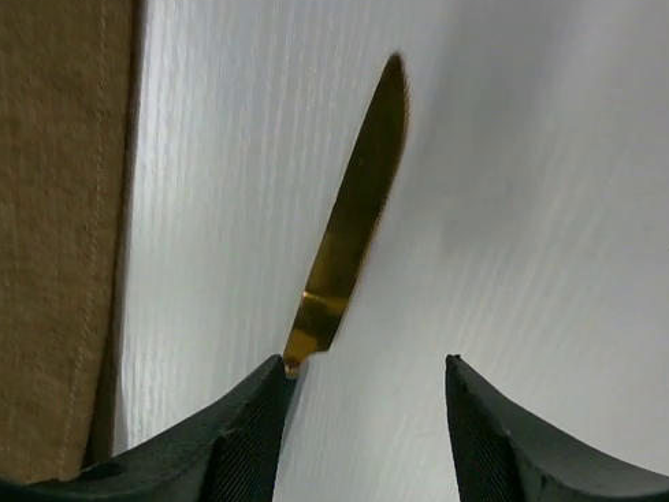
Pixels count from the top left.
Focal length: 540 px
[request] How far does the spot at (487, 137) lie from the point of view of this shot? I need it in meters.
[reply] About 0.16 m.
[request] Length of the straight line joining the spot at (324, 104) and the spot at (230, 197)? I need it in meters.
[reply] Approximately 0.04 m.
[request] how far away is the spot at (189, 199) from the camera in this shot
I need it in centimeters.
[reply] Approximately 18 cm.
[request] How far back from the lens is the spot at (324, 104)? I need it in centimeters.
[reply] Around 16 cm.
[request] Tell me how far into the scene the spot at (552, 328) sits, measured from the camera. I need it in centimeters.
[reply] The depth is 19 cm.
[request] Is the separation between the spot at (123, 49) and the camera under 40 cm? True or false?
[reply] true
